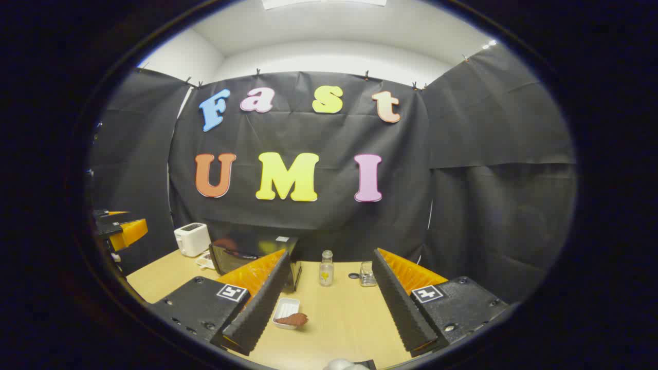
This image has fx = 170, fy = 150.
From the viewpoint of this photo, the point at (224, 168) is 854 millimetres away.
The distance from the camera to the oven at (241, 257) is 486 millimetres.
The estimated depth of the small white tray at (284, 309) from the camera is 404 millimetres.
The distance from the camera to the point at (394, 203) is 937 millimetres.
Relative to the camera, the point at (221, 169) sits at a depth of 849 millimetres.
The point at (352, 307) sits 440 millimetres from the camera.
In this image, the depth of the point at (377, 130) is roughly 938 millimetres.
